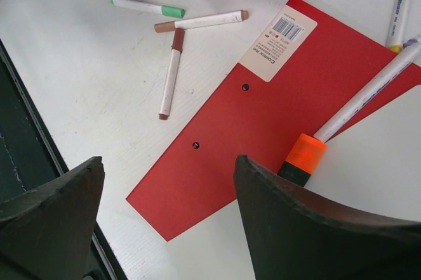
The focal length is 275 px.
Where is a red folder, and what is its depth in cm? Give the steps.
Location: (281, 90)
Edges: (146, 220), (345, 25)
Apparent size = √((345 − 146)² + (220 − 25)²) = 279 px
True size ≈ 30.4 cm
Depth = focal length × true size ÷ apparent size = 275 × 30.4 ÷ 279 = 30.0 cm
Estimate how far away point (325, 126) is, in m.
0.268
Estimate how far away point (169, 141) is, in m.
0.352
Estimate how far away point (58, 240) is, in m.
0.090
